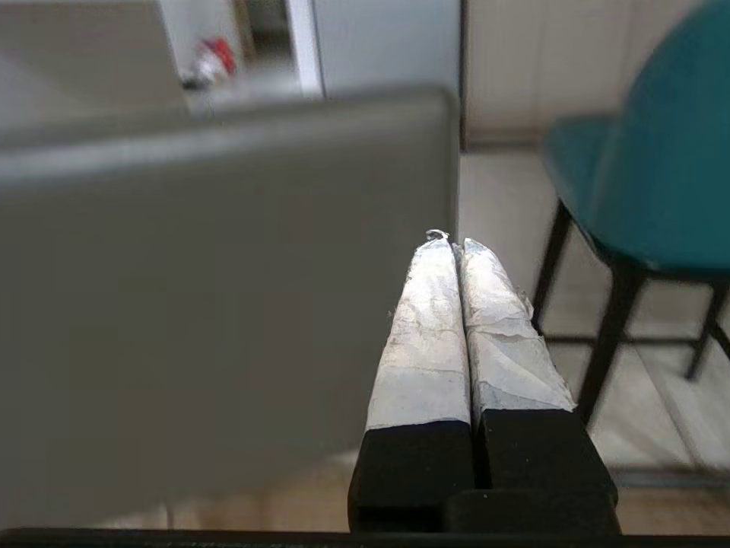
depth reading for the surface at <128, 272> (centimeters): 25.0
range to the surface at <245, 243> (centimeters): 25.5
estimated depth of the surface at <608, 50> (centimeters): 211.7
